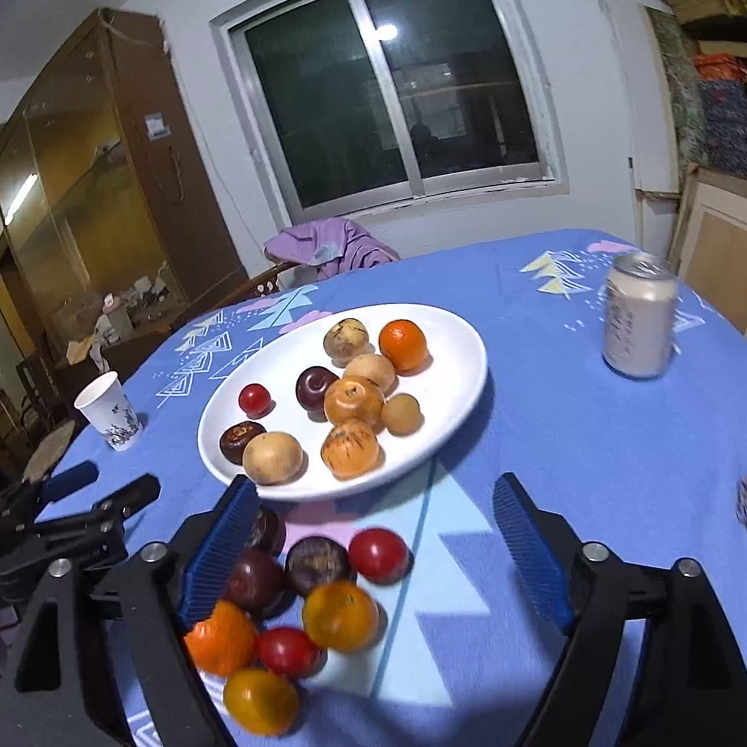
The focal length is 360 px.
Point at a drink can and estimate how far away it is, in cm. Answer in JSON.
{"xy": [641, 280], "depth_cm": 20.4}
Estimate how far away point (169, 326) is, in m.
1.057
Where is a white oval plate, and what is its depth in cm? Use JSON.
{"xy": [448, 389], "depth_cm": 29.2}
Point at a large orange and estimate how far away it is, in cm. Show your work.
Location: (402, 341)
Edge pixels: (386, 324), (421, 363)
Span in pixels = sqrt((421 - 386)^2 + (363 - 324)^2) = 52 px
Physical span ≈ 4.5 cm
Depth = focal length * physical span / span in pixels = 360 * 4.5 / 52 = 31.2 cm
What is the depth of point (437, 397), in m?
0.290
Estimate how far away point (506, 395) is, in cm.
28.0
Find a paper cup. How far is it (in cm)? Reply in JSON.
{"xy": [104, 405], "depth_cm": 34.1}
